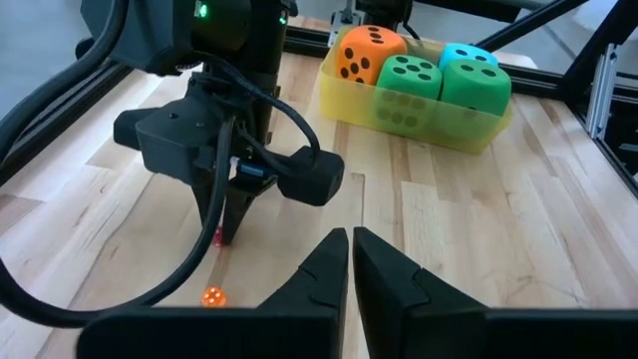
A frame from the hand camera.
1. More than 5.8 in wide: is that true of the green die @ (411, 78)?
No.
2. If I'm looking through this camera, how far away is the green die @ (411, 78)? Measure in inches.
Approximately 16 in.
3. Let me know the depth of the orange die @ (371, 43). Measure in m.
Approximately 0.46 m.
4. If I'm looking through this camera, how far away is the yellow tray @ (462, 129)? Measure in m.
Approximately 0.42 m.
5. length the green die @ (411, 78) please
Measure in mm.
Approximately 105 mm.
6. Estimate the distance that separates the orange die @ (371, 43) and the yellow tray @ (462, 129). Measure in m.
Approximately 0.17 m.
